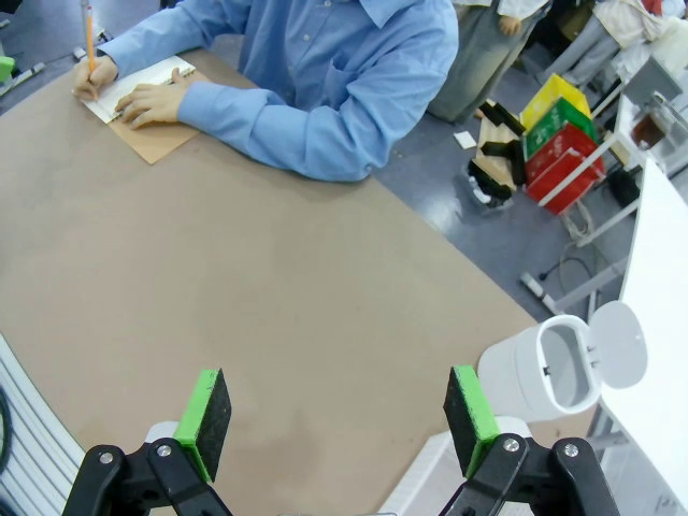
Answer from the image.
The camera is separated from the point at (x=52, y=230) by 17.8 in.
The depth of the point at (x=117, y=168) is 20.6 in.
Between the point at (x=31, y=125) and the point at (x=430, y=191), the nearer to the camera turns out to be the point at (x=31, y=125).
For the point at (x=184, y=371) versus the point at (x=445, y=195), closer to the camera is the point at (x=184, y=371).
